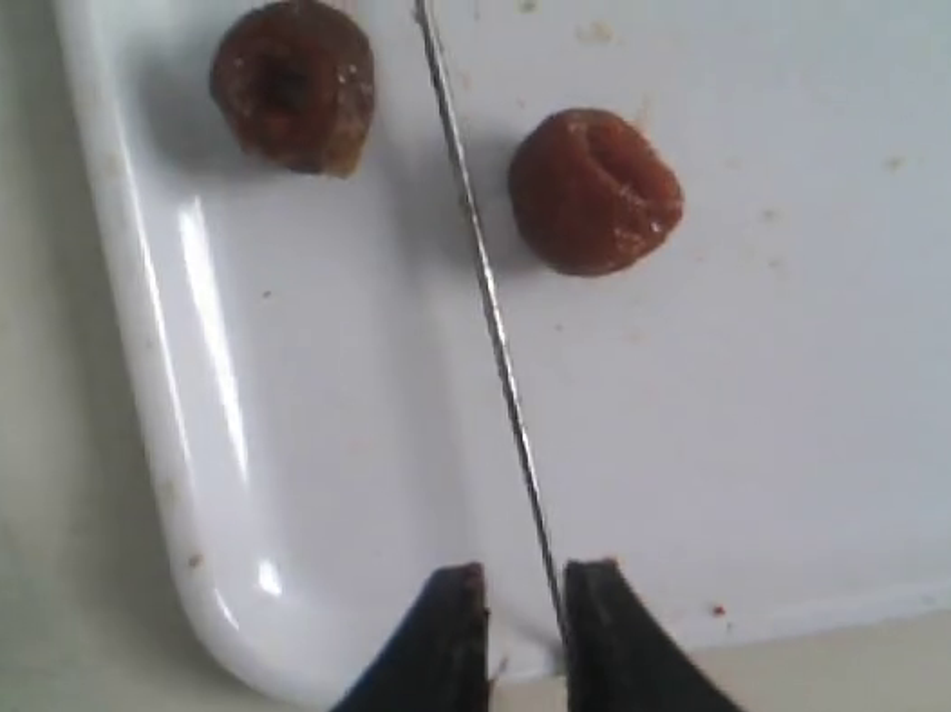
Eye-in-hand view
(1) Is the tray near column 816, row 420 less than 200 millimetres away from the gripper tips or not? True or false?
Solution: true
(2) can u tell if the metal skewer near column 434, row 53 is left or right of gripper
Solution: Hmm, left.
(3) What's the approach distance from the fingertips to the metal skewer near column 434, row 53, in millimetres?
Solution: Looks like 68 millimetres.
